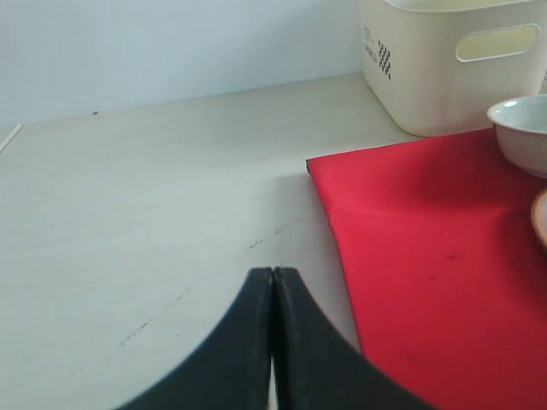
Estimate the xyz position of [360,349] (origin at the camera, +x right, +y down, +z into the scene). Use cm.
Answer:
(5.6, 10.4, 26.9)

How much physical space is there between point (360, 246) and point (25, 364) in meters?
0.263

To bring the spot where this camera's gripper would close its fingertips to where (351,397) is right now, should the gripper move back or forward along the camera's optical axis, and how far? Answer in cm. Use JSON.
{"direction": "back", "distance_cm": 5.9}

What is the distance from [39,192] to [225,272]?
0.282 metres

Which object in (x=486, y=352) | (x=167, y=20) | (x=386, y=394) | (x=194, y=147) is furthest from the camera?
(x=167, y=20)

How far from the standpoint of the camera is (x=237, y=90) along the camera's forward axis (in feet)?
2.160

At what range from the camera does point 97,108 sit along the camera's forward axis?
66.4cm

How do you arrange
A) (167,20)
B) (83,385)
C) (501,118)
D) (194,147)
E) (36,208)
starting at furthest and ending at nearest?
(167,20)
(194,147)
(36,208)
(501,118)
(83,385)

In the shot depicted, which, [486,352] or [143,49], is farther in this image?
[143,49]

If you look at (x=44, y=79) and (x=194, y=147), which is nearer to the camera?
(x=194, y=147)

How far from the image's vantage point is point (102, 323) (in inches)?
12.96

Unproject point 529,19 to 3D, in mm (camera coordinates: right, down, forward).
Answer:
(237, -154, 391)

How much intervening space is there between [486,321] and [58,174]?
1.596 feet

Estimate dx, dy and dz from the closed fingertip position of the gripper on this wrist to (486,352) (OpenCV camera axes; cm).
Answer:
(12.7, 6.7, 13.4)

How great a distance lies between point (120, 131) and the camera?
23.77 inches

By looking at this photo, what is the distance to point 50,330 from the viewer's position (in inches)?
13.02

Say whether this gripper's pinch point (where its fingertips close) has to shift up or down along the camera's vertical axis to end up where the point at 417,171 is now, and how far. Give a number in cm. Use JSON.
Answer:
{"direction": "up", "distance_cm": 4.6}

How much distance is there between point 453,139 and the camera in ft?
1.402

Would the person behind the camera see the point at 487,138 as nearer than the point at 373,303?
No

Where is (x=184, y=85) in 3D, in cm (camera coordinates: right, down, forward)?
(-13.5, -15.4, 64.8)

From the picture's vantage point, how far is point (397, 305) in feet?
0.939

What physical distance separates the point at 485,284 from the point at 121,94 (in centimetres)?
56.2

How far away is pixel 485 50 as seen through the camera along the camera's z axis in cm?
45.6

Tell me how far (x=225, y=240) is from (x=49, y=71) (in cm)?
42.8

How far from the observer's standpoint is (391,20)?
17.77 inches

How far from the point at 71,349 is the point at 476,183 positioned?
1.173 feet

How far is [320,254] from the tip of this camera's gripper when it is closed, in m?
0.240
